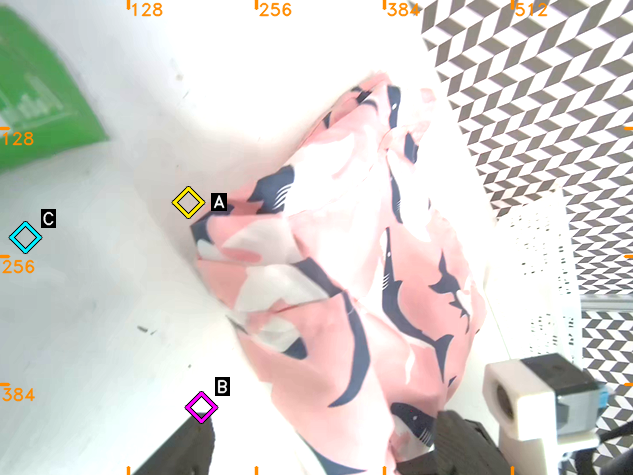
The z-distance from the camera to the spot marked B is 155 mm.
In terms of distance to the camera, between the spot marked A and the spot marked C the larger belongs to the spot marked A.
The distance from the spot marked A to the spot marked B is 107 mm.
